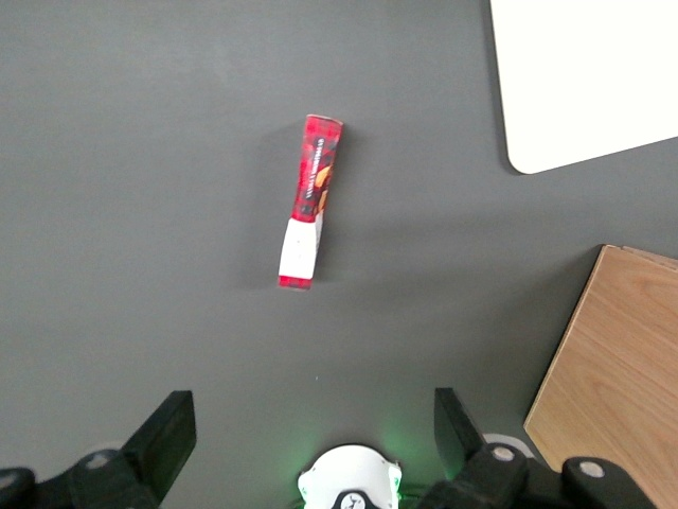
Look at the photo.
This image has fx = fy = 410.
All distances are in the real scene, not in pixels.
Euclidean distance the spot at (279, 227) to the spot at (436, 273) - 25.0cm.
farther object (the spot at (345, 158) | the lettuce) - Not visible.
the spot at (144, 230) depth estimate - 59.5cm.
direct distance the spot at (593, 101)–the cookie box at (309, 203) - 42.5cm.
